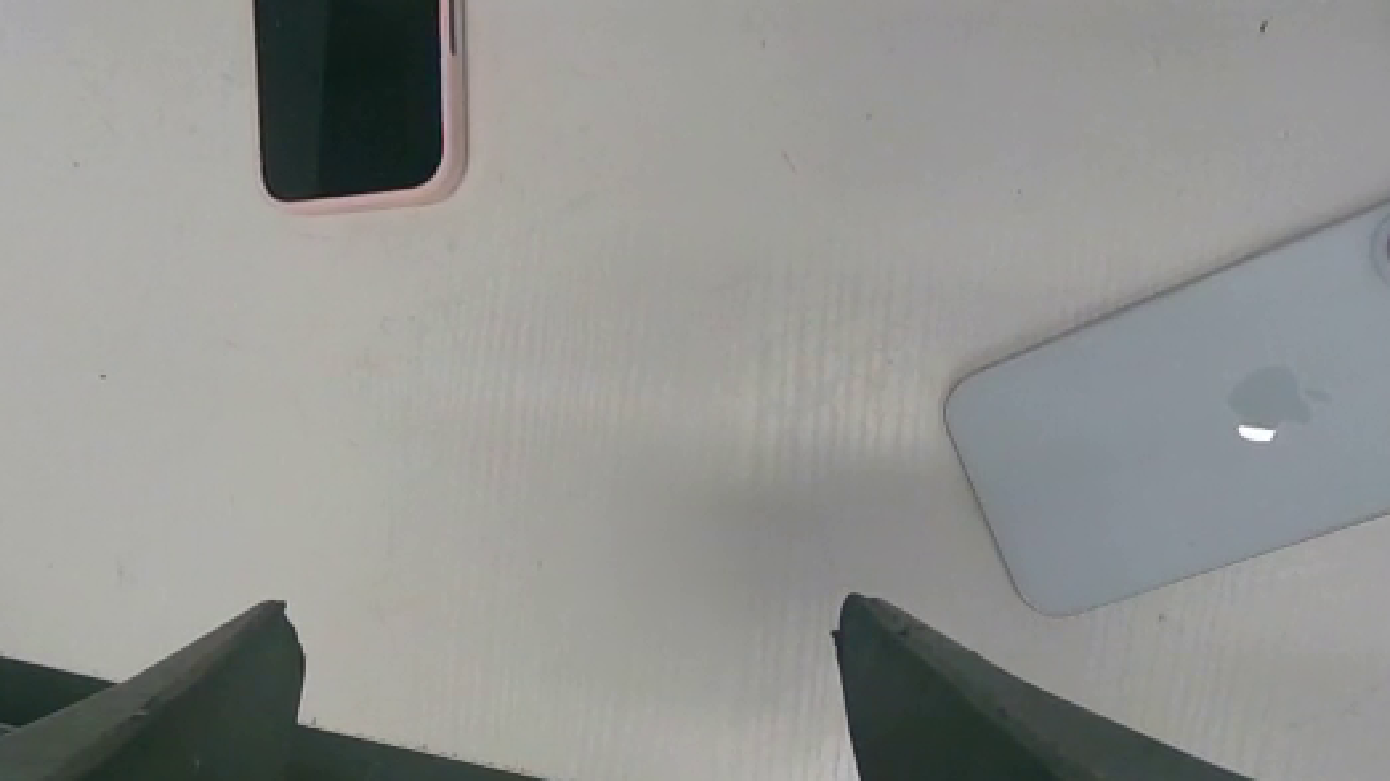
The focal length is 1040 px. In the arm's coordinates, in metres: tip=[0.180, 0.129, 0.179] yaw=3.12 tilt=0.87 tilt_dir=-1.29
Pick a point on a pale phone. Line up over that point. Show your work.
Pale phone: at (1213, 444)
Spot straight below the gripper: (768, 522)
Offset right in the picture ≈ 0.115 m
Offset up in the picture ≈ 0.024 m
Picture right, in the arm's axes = (cos(yaw), sin(yaw)) = (cos(3.12), sin(3.12)) = (-1.000, 0.022)
Picture up, in the arm's axes = (-sin(yaw), cos(yaw)) = (-0.022, -1.000)
Move = offset right · picture right + offset up · picture up = 0.115 · (-1.000, 0.022) + 0.024 · (-0.022, -1.000) = (-0.116, -0.021) m
Goal = tip + move = (0.180, 0.129) + (-0.116, -0.021) = (0.064, 0.108) m
Length of the move = √((-0.116)² + (-0.021)²) = 0.118 m
Already lined up (within 0.02 m)? 0.118 ≥ 0.02, so no
